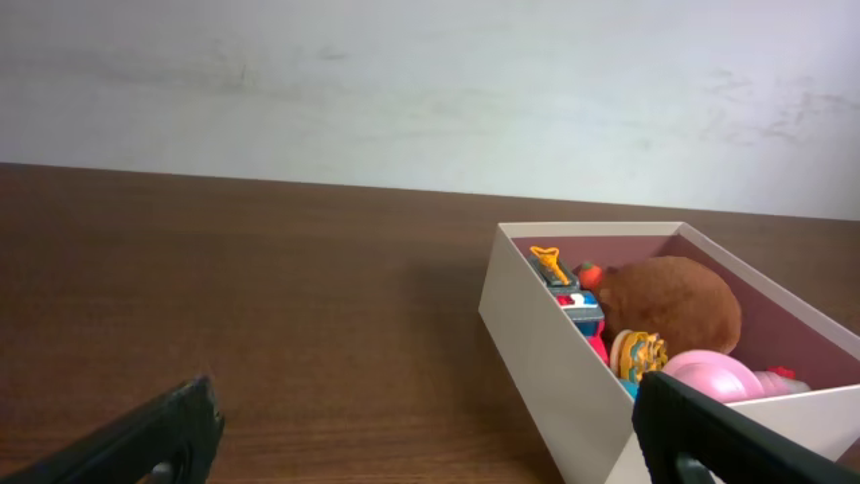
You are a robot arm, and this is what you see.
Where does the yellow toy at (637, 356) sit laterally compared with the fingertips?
Around 148 mm to the right.
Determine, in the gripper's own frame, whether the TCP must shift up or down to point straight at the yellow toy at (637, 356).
Move the gripper down.
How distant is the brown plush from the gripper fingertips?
300 mm away.
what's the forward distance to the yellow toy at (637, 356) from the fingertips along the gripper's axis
Estimated 172 mm.
